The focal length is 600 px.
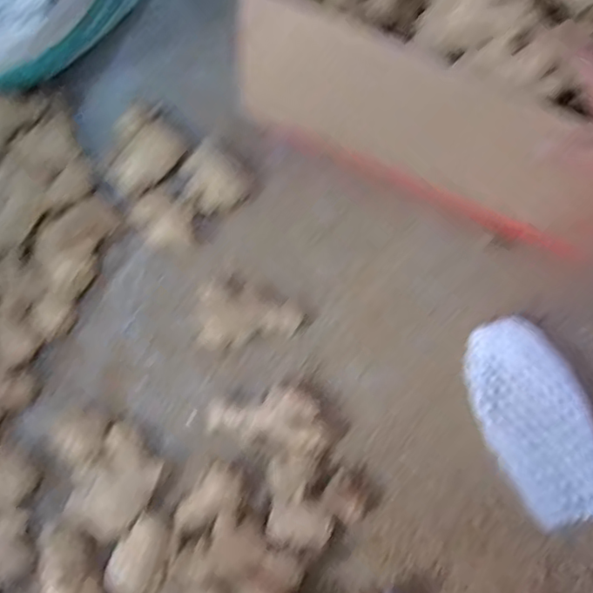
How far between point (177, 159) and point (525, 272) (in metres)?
0.386

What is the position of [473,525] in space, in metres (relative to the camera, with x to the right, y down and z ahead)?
(0.168, 0.218, 0.567)

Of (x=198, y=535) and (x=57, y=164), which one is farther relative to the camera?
(x=57, y=164)

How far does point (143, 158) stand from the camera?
644 millimetres

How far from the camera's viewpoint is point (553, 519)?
21.40 inches

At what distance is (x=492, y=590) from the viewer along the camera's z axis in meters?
0.552

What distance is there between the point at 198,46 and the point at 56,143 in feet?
0.675

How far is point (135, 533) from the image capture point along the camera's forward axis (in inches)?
21.00

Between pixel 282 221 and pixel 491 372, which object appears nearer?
pixel 491 372

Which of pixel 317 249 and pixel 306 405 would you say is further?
pixel 317 249

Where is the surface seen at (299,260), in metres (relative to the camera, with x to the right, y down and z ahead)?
(0.004, -0.037, 0.633)

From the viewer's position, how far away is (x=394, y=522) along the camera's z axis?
0.570 m

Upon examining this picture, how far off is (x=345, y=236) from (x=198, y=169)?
171 millimetres

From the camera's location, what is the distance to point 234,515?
53.3 centimetres

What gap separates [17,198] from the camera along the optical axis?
607 mm

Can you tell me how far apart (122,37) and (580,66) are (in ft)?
1.656

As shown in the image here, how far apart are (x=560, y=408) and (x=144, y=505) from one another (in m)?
0.395

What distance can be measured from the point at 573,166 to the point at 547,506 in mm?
306

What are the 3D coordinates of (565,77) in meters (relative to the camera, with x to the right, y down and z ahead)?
(0.198, -0.161, 0.440)

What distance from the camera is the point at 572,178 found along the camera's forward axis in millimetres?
467

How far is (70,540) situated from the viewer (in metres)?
0.524
